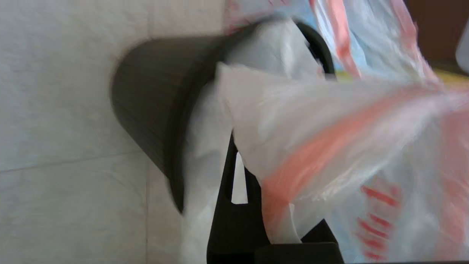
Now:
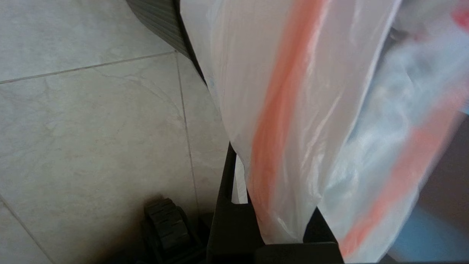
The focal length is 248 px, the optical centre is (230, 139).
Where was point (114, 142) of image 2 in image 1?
[74, 228]
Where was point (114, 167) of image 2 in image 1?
[68, 254]
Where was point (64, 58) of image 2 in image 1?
[48, 154]
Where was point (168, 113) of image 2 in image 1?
[132, 200]
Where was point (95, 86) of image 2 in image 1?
[70, 177]
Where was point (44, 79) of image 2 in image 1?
[23, 171]
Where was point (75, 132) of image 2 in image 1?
[37, 220]
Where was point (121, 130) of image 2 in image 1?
[84, 217]
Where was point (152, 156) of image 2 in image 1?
[110, 241]
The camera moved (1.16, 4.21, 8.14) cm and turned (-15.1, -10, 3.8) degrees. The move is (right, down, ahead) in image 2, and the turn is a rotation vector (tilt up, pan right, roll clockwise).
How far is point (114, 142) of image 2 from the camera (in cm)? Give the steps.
Same point in image 1: (74, 228)
Lens distortion: small
With the camera's turn undone = (74, 228) rotated by (15.1, 10, -3.8) degrees = (139, 162)
Parallax in x = 139 - 114 = 25 px
Pixels from centre = 139 - 230 = -91 px
Depth = (focal length × move right - pixels from centre × move ahead) / parallax = (248 × 1.16 - (-91) × 8.14) / 25 = (287.68 - (-740.74)) / 25 = 1028.42 / 25 = 41.1 cm
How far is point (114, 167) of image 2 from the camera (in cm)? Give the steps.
Same point in image 1: (68, 254)
Lens distortion: small
With the camera's turn undone = (68, 254) rotated by (15.1, 10, -3.8) degrees = (138, 183)
Parallax in x = 138 - 114 = 24 px
Pixels from centre = 138 - 230 = -92 px
Depth = (focal length × move right - pixels from centre × move ahead) / parallax = (248 × 1.16 - (-92) × 8.14) / 24 = (287.68 - (-748.88)) / 24 = 1036.56 / 24 = 43.2 cm
